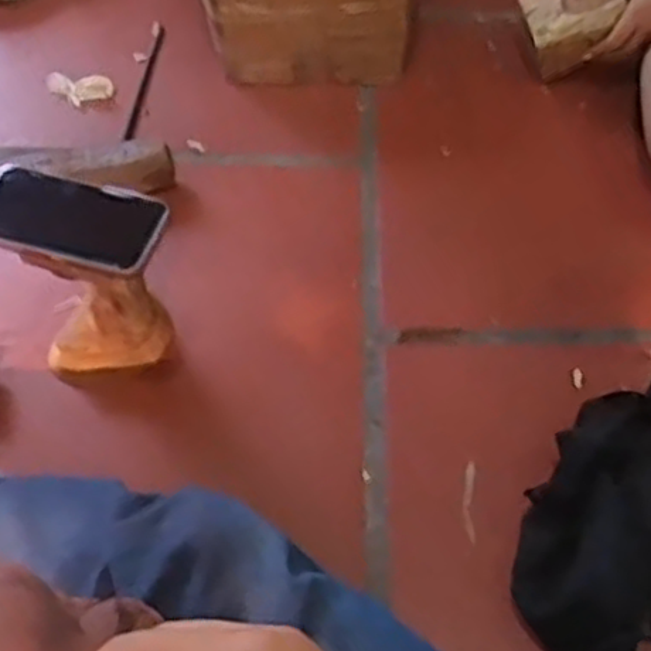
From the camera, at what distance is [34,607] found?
0.348 meters

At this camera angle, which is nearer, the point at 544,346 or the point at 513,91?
the point at 544,346

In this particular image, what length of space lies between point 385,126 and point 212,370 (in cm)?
36.0

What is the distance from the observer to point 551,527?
0.711 m

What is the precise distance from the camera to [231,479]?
2.707 ft

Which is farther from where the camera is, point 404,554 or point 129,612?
point 404,554

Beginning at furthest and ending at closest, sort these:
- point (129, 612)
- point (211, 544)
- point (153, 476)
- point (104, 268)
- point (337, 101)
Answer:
point (337, 101) > point (153, 476) > point (104, 268) > point (211, 544) > point (129, 612)

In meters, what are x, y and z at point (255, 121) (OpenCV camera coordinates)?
(-0.078, -0.233, 1.057)

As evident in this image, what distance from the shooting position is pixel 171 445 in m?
0.845

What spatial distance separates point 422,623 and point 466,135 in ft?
1.816

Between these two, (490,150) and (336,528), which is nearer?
(336,528)

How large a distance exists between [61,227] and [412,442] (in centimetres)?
35.2

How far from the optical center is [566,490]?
71.0cm

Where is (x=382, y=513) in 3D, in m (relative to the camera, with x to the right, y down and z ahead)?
(0.051, 0.167, 0.793)

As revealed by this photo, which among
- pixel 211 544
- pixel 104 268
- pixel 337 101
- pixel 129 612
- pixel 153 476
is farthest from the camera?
pixel 337 101

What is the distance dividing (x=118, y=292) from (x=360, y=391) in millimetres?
236

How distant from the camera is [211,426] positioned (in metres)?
0.850

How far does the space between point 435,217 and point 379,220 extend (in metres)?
0.060

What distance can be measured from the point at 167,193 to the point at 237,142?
101 mm

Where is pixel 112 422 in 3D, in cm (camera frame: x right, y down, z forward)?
(-19.6, 9.1, 85.9)

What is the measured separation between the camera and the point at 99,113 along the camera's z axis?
1067 millimetres

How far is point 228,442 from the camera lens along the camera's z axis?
2.761ft

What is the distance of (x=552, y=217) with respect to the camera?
3.135 feet
